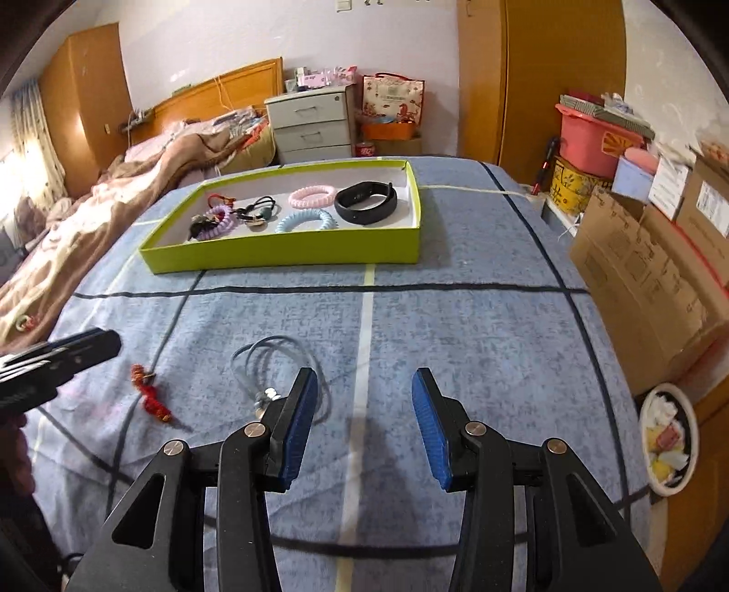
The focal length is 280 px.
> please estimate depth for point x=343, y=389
14.7 centimetres.
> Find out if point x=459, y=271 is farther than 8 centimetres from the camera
Yes.
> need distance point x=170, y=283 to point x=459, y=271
25.7 centimetres.
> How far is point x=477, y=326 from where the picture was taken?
16.5 centimetres.
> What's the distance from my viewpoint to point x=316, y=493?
10.8 centimetres.
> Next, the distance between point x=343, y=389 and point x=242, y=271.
13.8 centimetres.
